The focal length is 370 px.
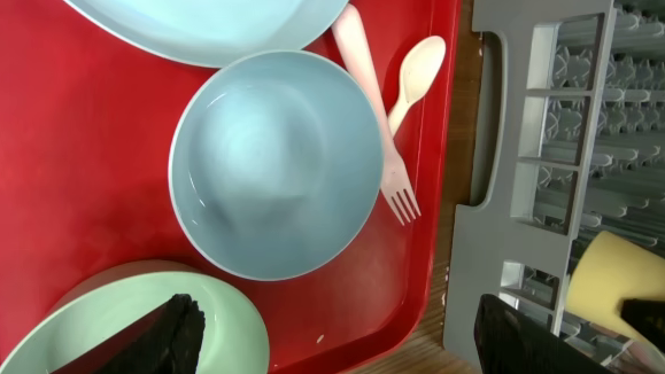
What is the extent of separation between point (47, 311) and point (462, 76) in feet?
1.063

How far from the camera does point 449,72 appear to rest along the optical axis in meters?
0.284

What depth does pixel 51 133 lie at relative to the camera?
173 millimetres

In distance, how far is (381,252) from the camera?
304mm

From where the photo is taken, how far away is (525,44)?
10.82 inches

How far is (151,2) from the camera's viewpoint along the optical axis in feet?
0.592

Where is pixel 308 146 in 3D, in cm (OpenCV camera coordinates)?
(-1.6, -2.7, 24.3)

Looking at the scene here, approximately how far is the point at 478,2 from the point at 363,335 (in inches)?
11.51

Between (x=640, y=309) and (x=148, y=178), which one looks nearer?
(x=148, y=178)

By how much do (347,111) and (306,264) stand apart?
0.296ft

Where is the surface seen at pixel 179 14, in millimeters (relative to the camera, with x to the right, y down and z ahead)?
(-77, -88, 188)

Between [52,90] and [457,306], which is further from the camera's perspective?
[457,306]

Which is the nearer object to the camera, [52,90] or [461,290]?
[52,90]

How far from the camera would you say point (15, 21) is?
159mm

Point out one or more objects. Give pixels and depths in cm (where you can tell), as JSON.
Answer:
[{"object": "white plastic fork", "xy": [366, 90]}, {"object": "pale blue bowl", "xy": [277, 163], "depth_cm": 23.6}]

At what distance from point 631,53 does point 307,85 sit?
0.418 metres

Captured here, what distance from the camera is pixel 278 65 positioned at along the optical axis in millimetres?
193

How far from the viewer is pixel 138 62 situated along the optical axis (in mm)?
185
